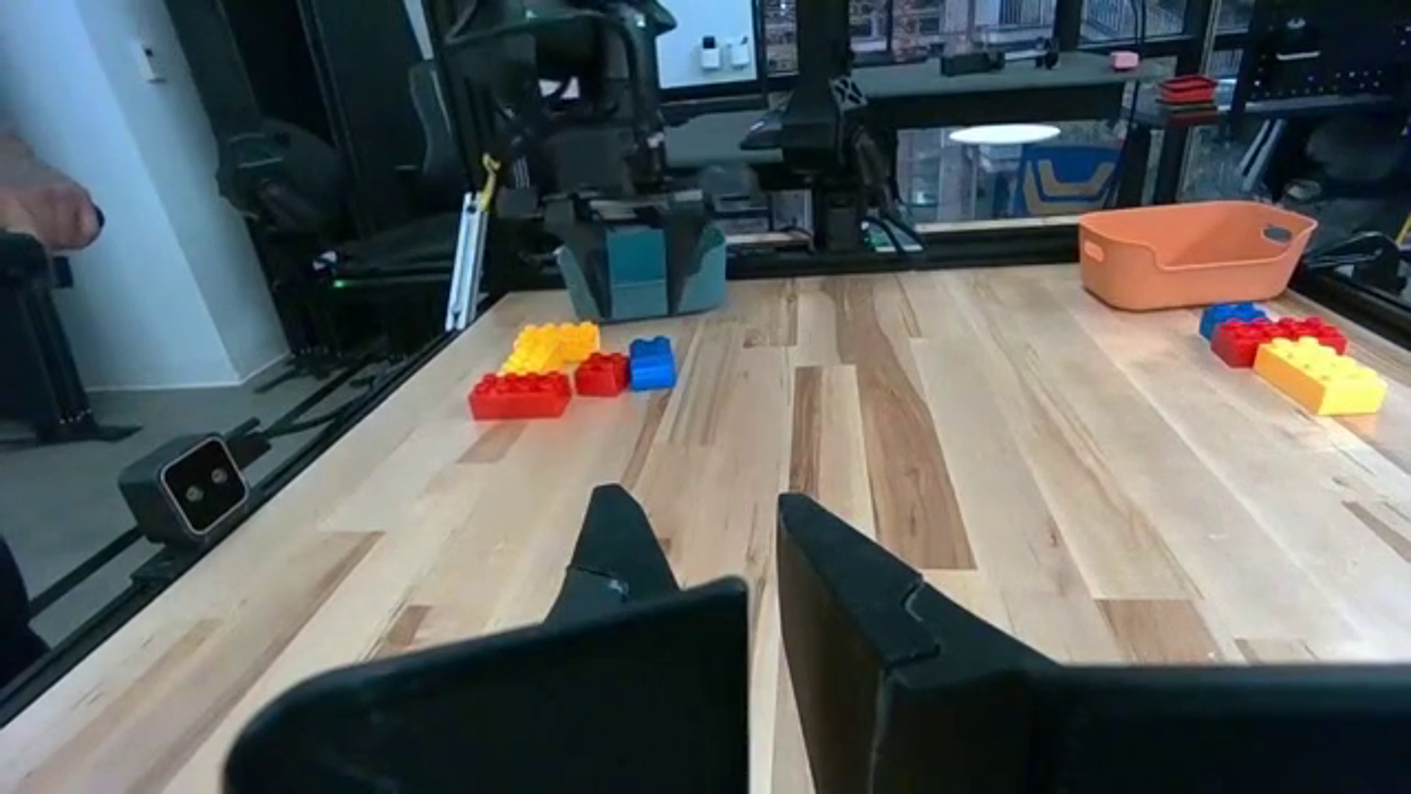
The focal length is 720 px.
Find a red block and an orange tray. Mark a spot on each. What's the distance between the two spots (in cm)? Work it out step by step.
Red block: at (508, 395), depth ≈ 49.8 cm
Orange tray: at (1138, 250), depth ≈ 54.9 cm
Offset in the image plane ≈ 48.4 cm
Depth offset = 54.9 − 49.8 = 5.1 cm
Total distance = √(offset in the image plane² + depth offset²) = √(48.4² + 5.1²) = 48.7 cm
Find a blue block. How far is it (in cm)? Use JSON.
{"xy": [653, 362], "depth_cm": 52.0}
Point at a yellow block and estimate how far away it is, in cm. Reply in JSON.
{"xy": [1330, 384], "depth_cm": 40.9}
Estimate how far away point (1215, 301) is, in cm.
56.7
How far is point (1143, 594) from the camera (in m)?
0.302
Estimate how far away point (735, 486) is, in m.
0.404
